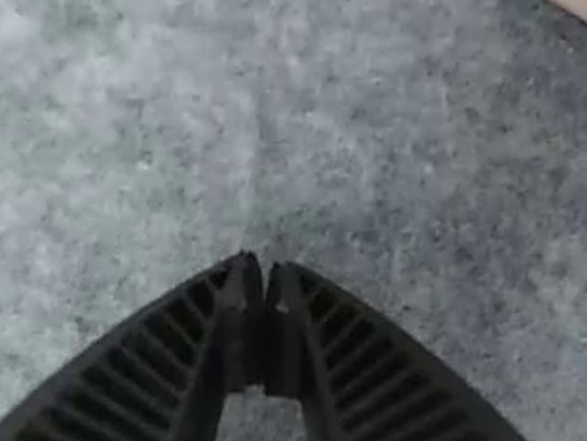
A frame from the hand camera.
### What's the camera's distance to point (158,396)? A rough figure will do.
4 in

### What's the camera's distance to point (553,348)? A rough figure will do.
6 in

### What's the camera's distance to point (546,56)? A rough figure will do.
6 in

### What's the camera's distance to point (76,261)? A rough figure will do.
5 in

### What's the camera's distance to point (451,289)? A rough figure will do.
6 in

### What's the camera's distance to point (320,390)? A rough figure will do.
4 in

